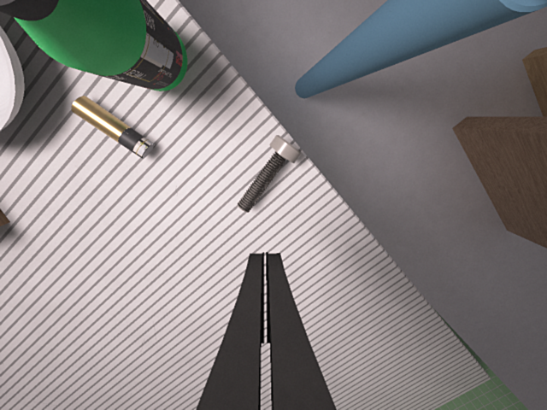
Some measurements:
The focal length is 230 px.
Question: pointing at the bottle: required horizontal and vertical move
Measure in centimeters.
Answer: 7.4 to the left, 9.8 up

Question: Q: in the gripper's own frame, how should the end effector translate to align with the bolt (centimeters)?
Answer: 0.4 to the right, 1.2 up

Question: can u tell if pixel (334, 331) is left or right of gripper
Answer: right

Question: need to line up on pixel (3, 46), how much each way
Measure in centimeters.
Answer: 18.0 to the left, 10.8 up

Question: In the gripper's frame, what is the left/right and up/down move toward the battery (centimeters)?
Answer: 13.3 to the left, 5.4 up

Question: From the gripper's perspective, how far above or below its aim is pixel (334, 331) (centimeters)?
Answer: 23.3 down

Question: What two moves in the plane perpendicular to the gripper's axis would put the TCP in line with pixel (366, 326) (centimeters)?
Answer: 14.6 to the right, 22.7 down

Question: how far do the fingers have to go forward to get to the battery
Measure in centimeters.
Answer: 12.4

